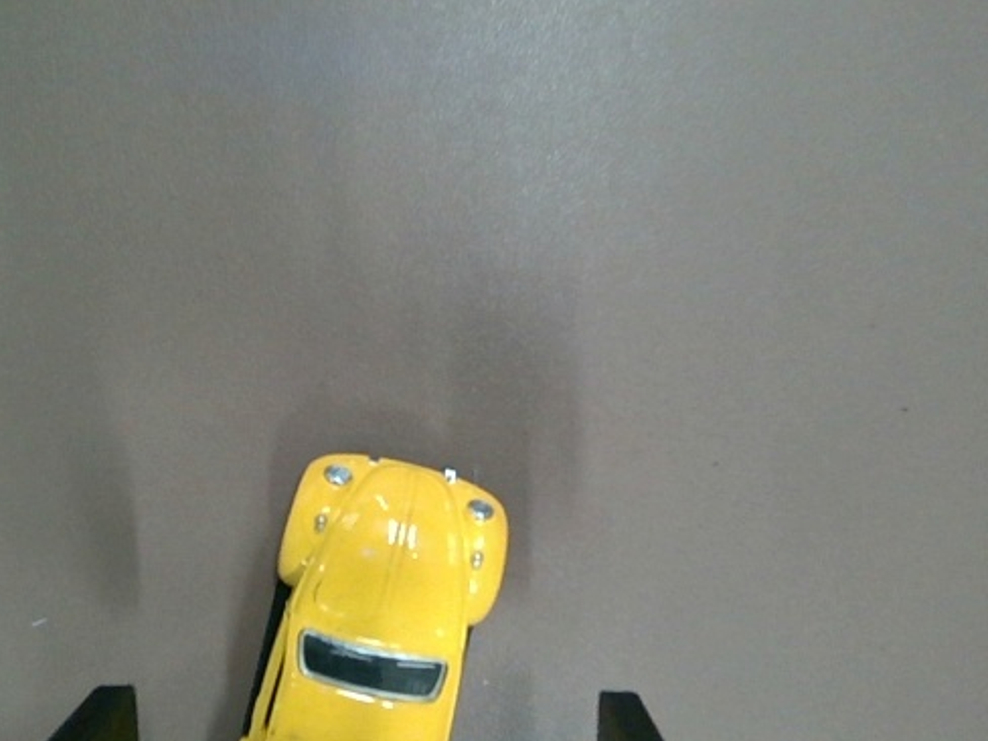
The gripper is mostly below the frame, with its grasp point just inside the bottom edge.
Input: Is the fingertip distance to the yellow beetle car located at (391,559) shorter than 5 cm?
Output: yes
